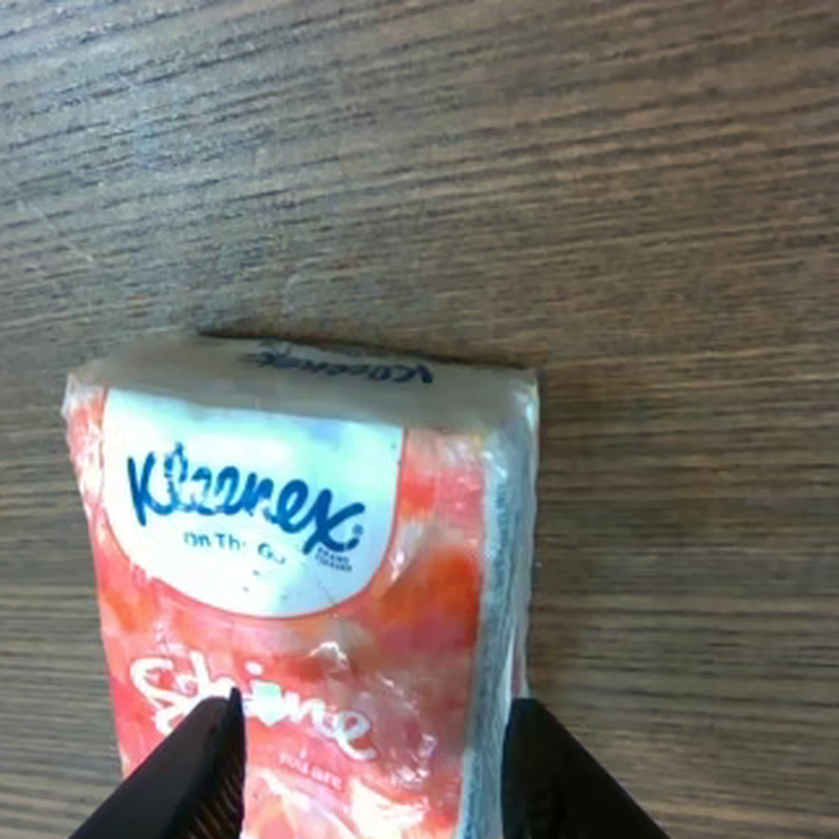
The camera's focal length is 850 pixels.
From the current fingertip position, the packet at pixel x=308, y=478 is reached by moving 0.01 m to the left, 0.03 m up and 0.01 m forward.
